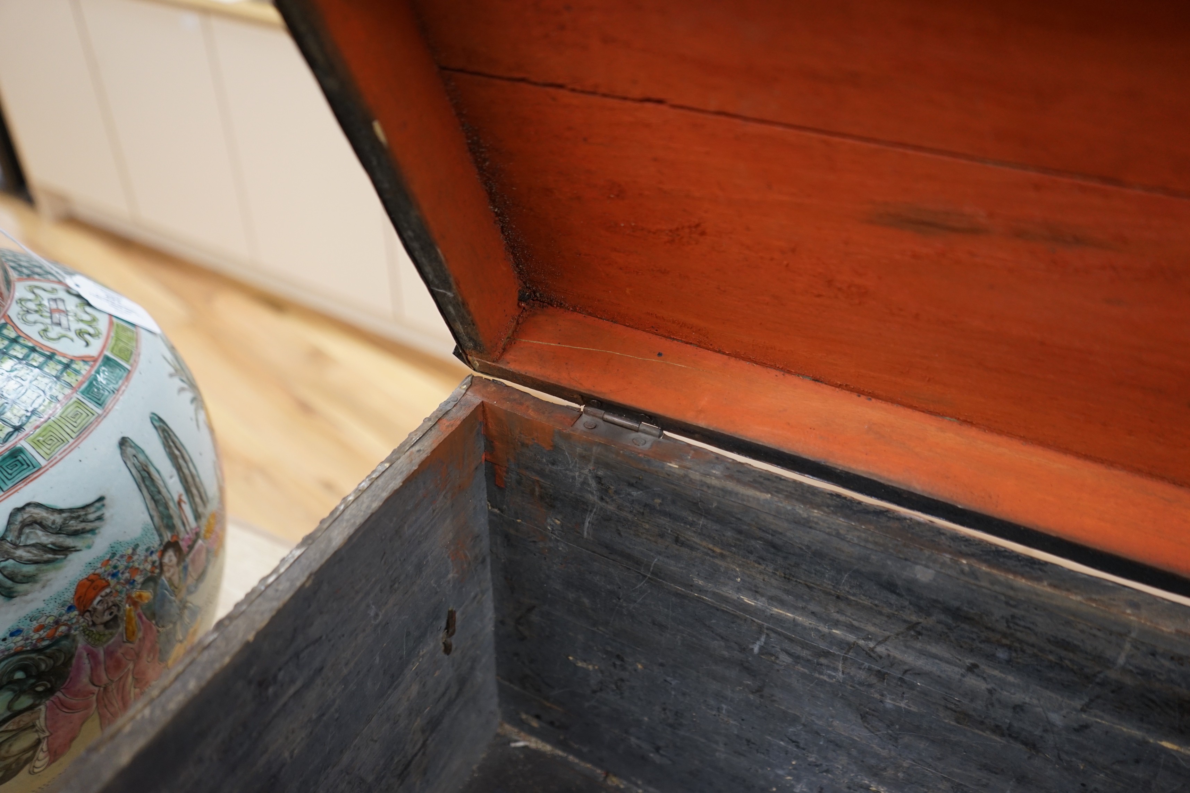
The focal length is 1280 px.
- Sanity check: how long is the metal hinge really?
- 1.9 inches.
